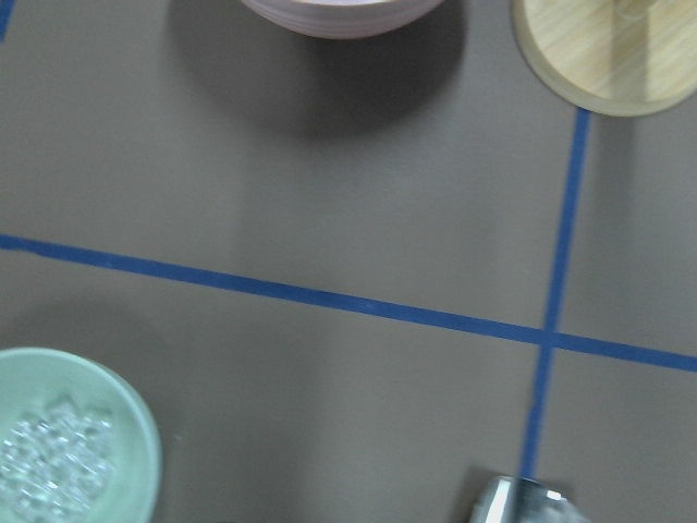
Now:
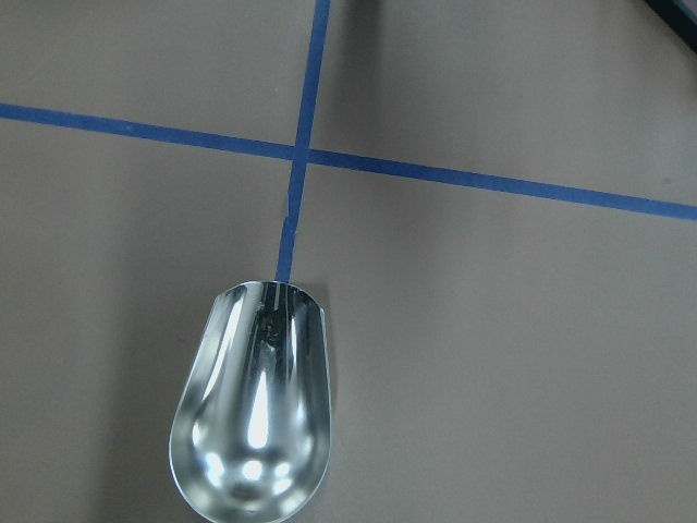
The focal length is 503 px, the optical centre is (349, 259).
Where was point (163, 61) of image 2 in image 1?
[409, 237]
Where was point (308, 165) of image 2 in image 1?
[554, 349]
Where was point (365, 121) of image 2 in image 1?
[614, 306]
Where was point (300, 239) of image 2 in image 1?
[546, 430]
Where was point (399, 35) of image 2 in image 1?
[647, 218]
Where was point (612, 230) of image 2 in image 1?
out of view
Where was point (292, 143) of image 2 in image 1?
[539, 326]
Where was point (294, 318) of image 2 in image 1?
out of view
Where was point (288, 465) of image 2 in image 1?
out of view
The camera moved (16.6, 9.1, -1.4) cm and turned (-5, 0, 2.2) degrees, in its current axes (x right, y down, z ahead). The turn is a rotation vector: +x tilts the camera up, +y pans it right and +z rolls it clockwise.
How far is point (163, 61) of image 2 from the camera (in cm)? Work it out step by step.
Same point in image 1: (409, 237)
Lens distortion: small
Corrected for the turn = (409, 237) rotated by (5, 0, -2.2) degrees = (408, 190)
Disparity in x = 408 - 163 = 245 px
Pixels from centre = 408 - 349 = 59 px
Depth = (focal length × move right - pixels from centre × move ahead) / disparity = (503 × 16.6 - 59 × (-1.4)) / 245 = (8349.8 - (-82.6)) / 245 = 8432.4 / 245 = 34.4 cm
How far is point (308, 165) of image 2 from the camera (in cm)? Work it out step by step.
Same point in image 1: (554, 349)
Lens distortion: small
Corrected for the turn = (554, 349) rotated by (5, 0, -2.2) degrees = (554, 296)
Disparity in x = 554 - 308 = 246 px
Pixels from centre = 554 - 349 = 205 px
Depth = (focal length × move right - pixels from centre × move ahead) / disparity = (503 × 16.6 - 205 × (-1.4)) / 246 = (8349.8 - (-287)) / 246 = 8636.8 / 246 = 35.1 cm
